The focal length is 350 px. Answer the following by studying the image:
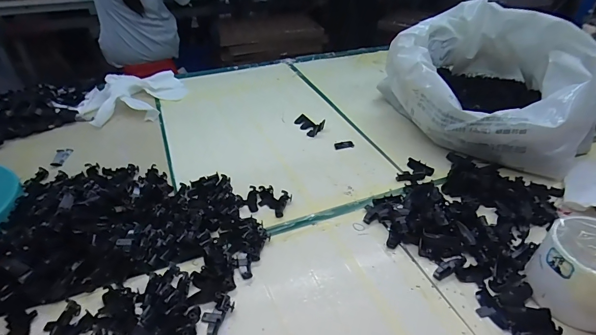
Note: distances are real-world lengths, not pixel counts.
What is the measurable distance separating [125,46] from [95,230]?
5.902ft

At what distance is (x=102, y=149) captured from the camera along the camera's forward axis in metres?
0.59

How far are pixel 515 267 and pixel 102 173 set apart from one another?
0.56 metres

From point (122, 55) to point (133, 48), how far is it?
8.1 cm

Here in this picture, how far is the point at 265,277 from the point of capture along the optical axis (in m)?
0.39

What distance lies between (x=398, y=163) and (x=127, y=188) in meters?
0.40

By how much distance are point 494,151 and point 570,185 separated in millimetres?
105

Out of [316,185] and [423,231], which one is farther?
[316,185]

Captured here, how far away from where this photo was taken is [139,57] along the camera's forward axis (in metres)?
1.94

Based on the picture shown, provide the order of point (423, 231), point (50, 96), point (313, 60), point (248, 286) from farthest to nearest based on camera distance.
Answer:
point (313, 60) > point (50, 96) > point (423, 231) > point (248, 286)

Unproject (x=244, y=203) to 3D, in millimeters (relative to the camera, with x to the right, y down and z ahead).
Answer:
(-74, 49, 480)

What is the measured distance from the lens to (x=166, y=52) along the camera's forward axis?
1.96m

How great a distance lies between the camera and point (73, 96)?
0.74m

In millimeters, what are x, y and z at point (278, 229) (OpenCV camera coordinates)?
(-25, 78, 442)

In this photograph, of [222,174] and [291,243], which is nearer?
[291,243]

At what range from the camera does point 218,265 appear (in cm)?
38.2

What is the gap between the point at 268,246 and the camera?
41.9 centimetres

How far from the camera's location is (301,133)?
631mm

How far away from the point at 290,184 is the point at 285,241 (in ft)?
0.35

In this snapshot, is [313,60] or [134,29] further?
[134,29]

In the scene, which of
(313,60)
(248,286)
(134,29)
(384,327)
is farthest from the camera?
(134,29)

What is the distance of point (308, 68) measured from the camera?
925 mm

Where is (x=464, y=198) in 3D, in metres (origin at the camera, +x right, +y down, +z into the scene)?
(0.228, 0.042, 0.480)
